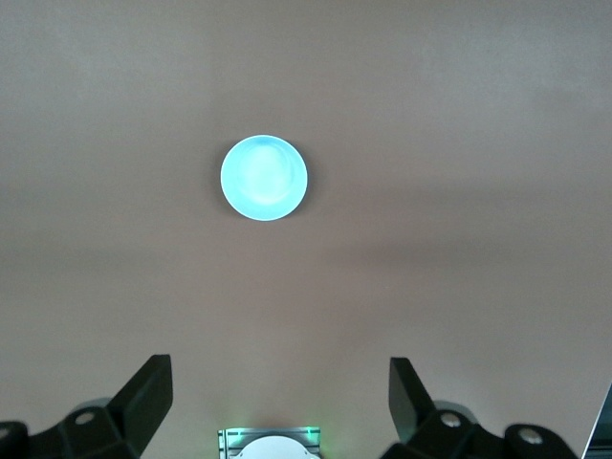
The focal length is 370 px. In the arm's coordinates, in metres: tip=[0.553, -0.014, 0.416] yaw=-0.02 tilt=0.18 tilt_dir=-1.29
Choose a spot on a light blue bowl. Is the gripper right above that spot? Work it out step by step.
Light blue bowl: at (264, 176)
Where the gripper would land: (282, 191)
Offset right in the picture ≈ -0.027 m
Offset up in the picture ≈ 0.024 m
Picture right, in the arm's axes = (cos(yaw), sin(yaw)) = (cos(-0.02), sin(-0.02)) = (1.000, -0.020)
Picture up, in the arm's axes = (-sin(yaw), cos(yaw)) = (0.020, 1.000)
Move = offset right · picture right + offset up · picture up = -0.027 · (1.000, -0.020) + 0.024 · (0.020, 1.000) = (-0.027, 0.025) m
New position = tip + move = (0.553, -0.014) + (-0.027, 0.025) = (0.526, 0.011) m
Length of the move = √((-0.027)² + 0.025²) = 0.037 m
Lined up (within 0.02 m)? 0.037 ≥ 0.02, so no
